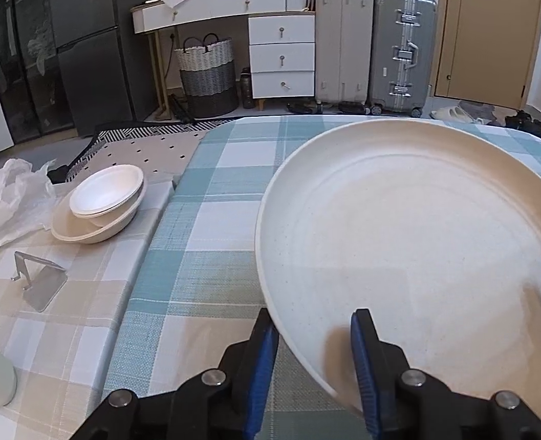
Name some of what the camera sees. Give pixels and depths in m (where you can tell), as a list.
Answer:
- large cream plate (426, 243): 0.181 m
- metal stand (37, 278)
- table (201, 233): 0.367 m

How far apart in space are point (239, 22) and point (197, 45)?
13.49 inches

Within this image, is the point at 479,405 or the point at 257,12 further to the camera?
the point at 257,12

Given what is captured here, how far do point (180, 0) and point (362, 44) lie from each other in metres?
1.204

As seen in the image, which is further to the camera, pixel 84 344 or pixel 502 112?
pixel 502 112

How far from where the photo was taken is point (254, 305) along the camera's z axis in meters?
0.283

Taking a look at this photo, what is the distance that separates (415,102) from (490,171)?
2.062 metres

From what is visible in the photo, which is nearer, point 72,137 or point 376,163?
point 376,163

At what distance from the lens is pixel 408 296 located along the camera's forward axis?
0.516 ft

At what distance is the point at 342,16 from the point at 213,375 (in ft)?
6.771

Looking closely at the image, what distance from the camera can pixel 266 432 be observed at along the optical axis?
0.190 metres

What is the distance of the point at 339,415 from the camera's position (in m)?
0.194

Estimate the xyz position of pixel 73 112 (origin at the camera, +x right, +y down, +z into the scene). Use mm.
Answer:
(-1590, -853, 2038)

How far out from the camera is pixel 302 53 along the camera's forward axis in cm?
181.9

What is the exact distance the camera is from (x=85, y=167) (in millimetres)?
1711

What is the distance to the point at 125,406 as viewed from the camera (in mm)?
65

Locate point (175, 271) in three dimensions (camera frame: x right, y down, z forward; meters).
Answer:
(-0.102, 0.053, 0.322)

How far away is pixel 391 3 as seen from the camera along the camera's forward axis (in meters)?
1.507
